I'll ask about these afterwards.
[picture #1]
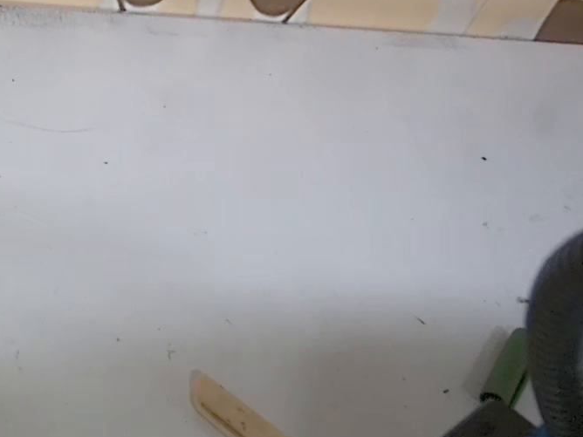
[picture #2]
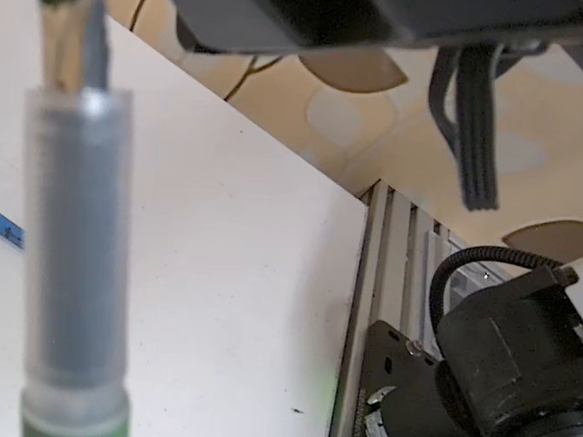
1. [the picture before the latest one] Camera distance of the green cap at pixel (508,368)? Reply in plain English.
Looking through the camera, the green cap at pixel (508,368) is about 15.0 inches away.
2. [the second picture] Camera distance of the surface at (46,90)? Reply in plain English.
The depth of the surface at (46,90) is 2.0 inches.
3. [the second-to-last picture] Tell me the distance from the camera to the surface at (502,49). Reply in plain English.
From the look of it, the surface at (502,49) is 26.5 inches from the camera.
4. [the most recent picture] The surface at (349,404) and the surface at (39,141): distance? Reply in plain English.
The surface at (39,141) lies at a distance from the surface at (349,404) of about 17.4 inches.
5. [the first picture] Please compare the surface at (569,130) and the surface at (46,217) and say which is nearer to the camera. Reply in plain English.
In the comparison between the surface at (569,130) and the surface at (46,217), the closer to the camera is the surface at (46,217).
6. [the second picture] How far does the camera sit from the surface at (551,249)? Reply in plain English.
The surface at (551,249) appears at a camera distance of 29.4 inches.
